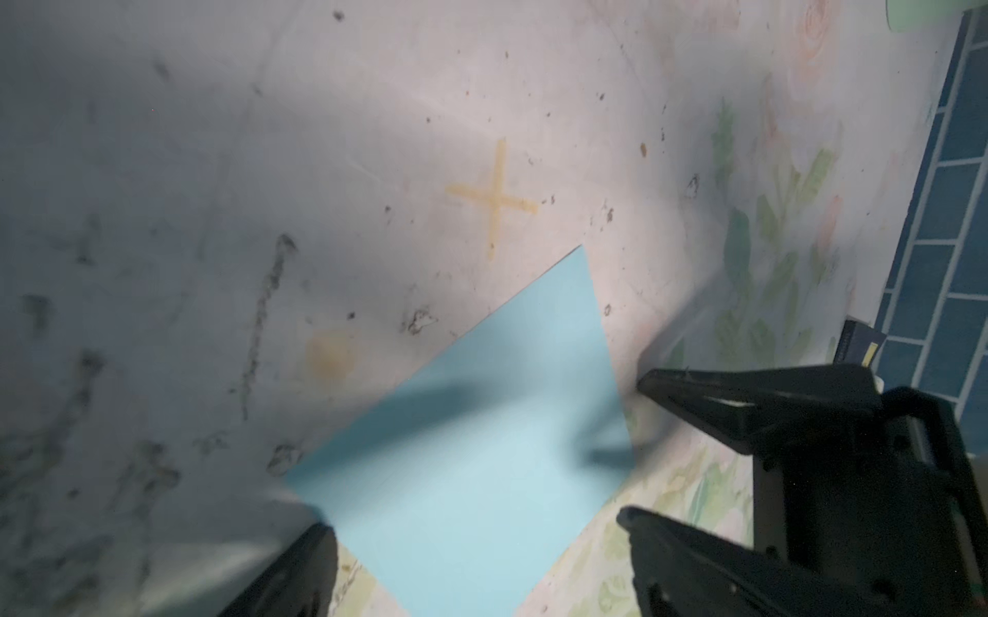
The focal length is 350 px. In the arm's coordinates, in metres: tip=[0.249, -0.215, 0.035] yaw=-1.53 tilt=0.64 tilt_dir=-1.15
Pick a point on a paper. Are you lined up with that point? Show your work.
Paper: pixel (461, 485)
Where the gripper would land if it went straight down: (442, 479)
Gap right in the picture ≈ 0.007 m
Gap up in the picture ≈ -0.005 m
Picture right, in the arm's axes = (cos(yaw), sin(yaw)) = (cos(-1.53), sin(-1.53)) = (0.041, -0.999)
Picture up, in the arm's axes = (-sin(yaw), cos(yaw)) = (0.999, 0.041)
Move = gap right × picture right + gap up × picture up = 0.007 × (0.041, -0.999) + (-0.005) × (0.999, 0.041) = (-0.005, -0.007) m
Goal = tip + move = (0.249, -0.215) + (-0.005, -0.007) = (0.244, -0.222) m
Distance to move = √((-0.005)² + (-0.007)²) = 0.009 m
Lined up (within 0.02 m)? 0.009 < 0.02, so yes
